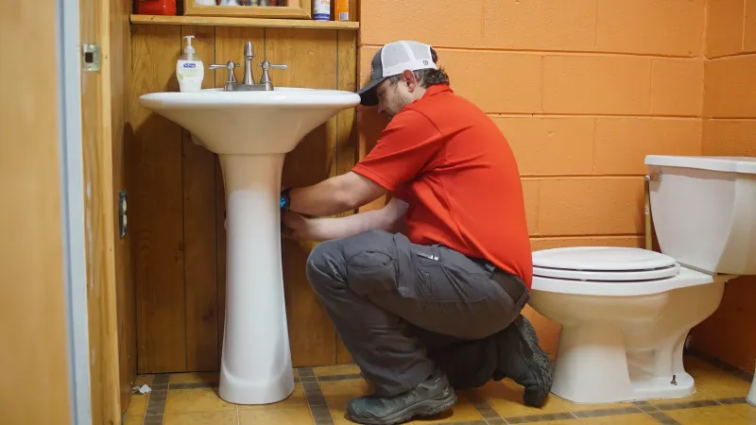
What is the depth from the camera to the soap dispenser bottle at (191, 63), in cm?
213.3
